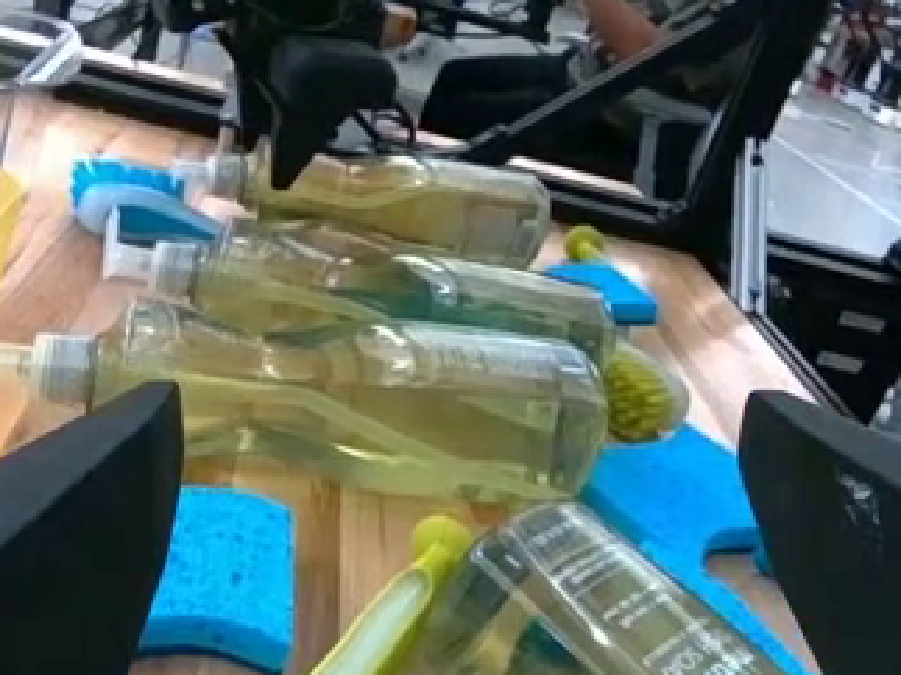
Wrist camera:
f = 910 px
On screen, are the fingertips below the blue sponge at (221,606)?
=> No
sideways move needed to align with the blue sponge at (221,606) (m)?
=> Left: 0.069 meters
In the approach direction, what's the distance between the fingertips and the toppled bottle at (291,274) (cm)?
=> 31.8 centimeters
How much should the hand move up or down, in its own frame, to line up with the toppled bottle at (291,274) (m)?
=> Down: 0.093 meters
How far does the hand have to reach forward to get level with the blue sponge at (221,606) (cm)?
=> 14.6 centimeters
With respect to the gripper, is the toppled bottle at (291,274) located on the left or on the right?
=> Left
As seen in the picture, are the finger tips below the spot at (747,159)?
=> Yes
